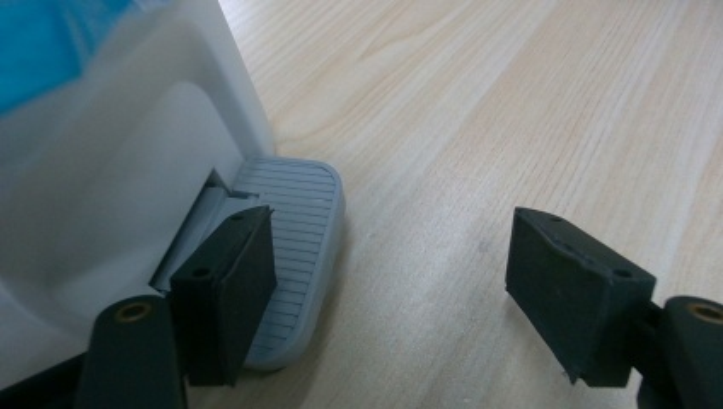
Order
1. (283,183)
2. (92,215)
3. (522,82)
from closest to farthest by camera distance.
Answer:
(92,215)
(283,183)
(522,82)

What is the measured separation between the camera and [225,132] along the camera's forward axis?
0.127 meters

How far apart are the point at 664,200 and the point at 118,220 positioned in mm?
168

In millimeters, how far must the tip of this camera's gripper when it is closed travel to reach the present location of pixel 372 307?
29

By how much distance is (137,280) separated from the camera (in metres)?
0.086

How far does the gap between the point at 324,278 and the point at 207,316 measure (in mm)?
51

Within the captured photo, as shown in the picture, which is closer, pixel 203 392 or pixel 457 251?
pixel 203 392

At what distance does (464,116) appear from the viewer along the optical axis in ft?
0.527

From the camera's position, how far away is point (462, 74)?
17.7 centimetres

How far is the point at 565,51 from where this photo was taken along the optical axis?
6.93 inches

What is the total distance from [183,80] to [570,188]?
5.20 inches

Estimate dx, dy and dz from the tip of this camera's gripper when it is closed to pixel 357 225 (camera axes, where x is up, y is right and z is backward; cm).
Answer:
(-0.2, -1.2, -2.5)

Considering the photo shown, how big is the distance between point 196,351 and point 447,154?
115 mm

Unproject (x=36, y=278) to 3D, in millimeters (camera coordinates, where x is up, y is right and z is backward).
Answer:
(-16, -67, -76)

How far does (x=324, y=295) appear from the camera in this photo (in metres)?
0.124

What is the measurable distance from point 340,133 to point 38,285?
0.385ft

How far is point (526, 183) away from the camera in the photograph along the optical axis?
136mm

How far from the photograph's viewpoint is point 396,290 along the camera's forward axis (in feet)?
0.398

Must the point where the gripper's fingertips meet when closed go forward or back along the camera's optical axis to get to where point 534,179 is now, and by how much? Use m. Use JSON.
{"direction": "forward", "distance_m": 0.024}

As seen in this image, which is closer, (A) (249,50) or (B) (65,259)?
(B) (65,259)

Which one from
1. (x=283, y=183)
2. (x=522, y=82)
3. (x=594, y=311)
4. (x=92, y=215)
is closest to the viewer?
(x=594, y=311)

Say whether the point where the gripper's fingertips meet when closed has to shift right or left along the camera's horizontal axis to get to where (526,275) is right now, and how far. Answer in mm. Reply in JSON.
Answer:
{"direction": "right", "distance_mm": 28}

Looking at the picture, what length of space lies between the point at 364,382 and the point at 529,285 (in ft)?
0.182

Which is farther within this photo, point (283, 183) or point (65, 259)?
point (283, 183)

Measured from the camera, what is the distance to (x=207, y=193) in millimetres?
112

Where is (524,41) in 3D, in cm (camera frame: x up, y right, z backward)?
(8.2, 8.3, -18.5)

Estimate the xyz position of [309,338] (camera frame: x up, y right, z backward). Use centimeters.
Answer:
(-3.8, -1.4, -10.5)
